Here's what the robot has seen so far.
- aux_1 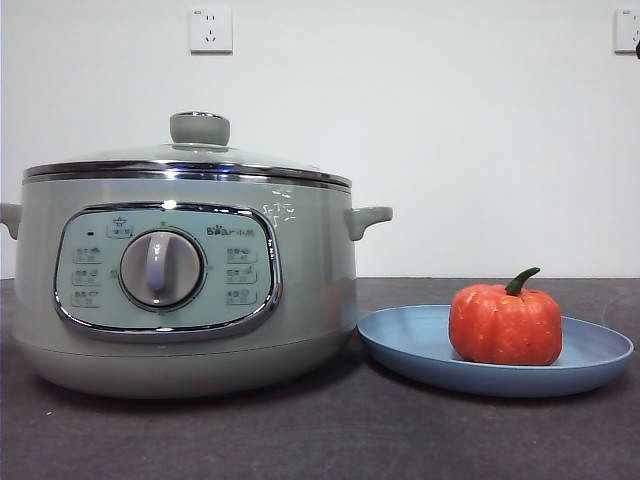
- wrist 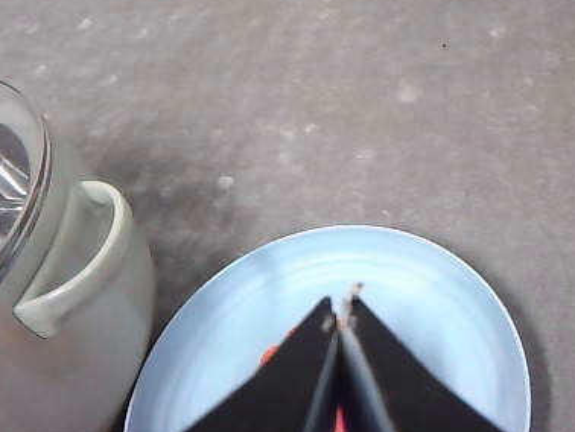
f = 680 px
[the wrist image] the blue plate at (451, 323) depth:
36 cm
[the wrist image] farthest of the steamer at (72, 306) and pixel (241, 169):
Pixel (241, 169)
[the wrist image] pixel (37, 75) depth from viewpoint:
66 cm
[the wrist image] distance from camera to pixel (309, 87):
52 cm
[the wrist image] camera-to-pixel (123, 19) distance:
67 cm
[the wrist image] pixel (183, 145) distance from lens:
52 cm
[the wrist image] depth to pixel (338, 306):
38 cm
